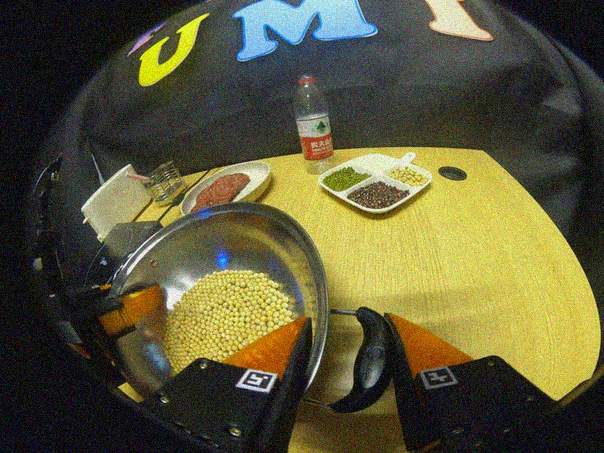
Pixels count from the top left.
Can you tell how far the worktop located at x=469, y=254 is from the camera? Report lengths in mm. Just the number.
179
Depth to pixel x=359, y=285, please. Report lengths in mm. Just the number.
197
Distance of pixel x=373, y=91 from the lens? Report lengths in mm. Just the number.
358
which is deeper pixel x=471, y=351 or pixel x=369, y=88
pixel x=369, y=88
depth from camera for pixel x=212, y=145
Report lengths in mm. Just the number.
560
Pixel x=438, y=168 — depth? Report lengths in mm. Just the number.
325
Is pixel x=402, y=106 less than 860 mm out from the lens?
Yes.
